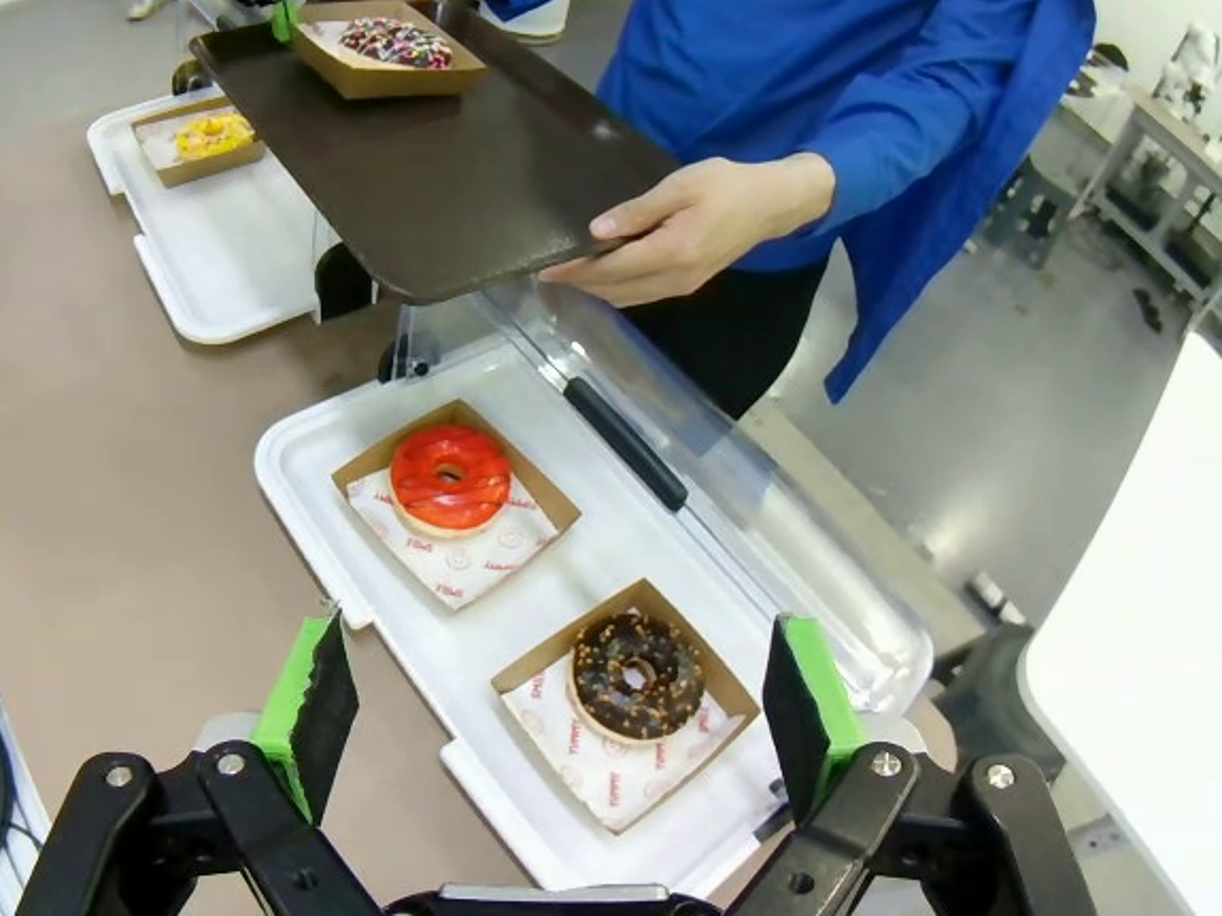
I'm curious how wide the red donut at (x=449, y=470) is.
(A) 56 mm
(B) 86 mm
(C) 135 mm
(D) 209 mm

B

